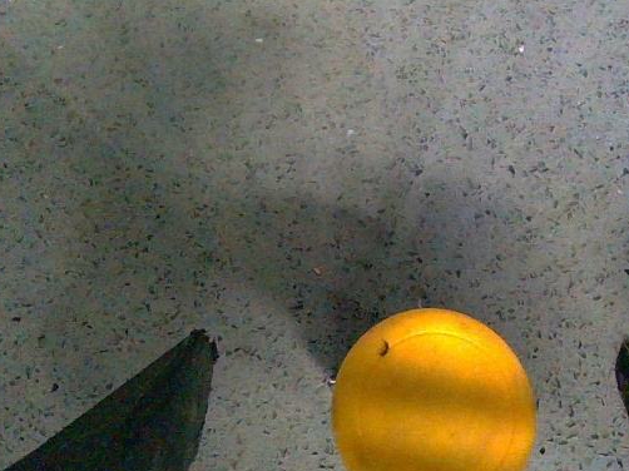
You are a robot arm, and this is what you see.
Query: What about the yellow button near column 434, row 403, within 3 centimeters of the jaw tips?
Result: Yep
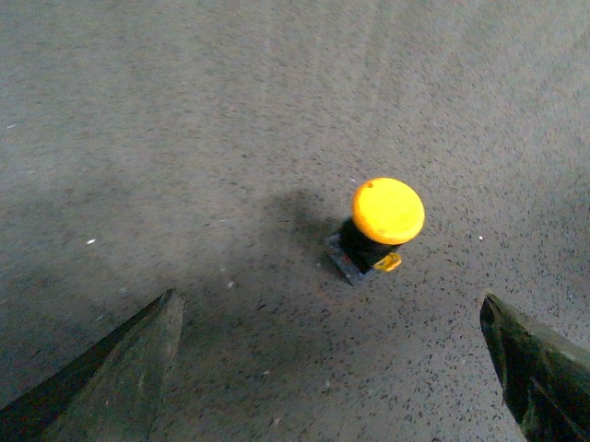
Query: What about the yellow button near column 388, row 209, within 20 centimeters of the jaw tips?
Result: Yep
